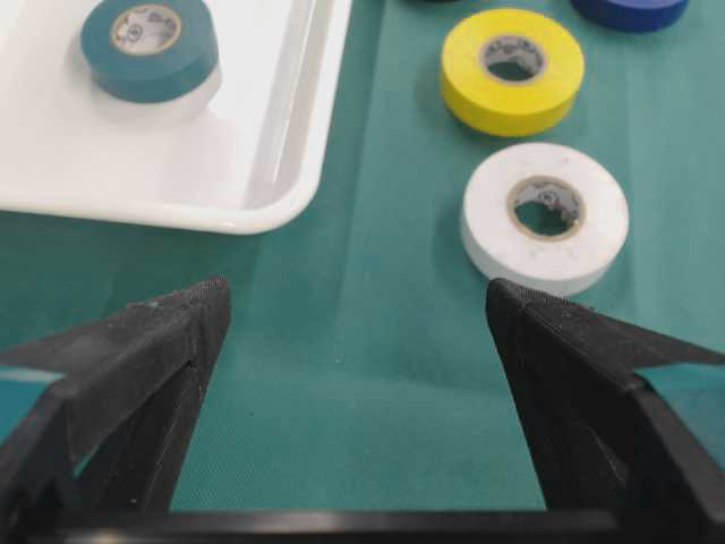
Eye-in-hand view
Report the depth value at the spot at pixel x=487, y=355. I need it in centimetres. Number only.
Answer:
32.7
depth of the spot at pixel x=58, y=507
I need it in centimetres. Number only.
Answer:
9.2
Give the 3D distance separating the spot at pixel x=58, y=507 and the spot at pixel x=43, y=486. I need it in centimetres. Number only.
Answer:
0.4
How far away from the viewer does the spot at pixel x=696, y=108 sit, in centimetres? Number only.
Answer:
39.6
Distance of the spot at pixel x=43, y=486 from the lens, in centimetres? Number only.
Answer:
8.9
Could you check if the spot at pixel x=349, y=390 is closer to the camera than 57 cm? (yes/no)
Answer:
yes
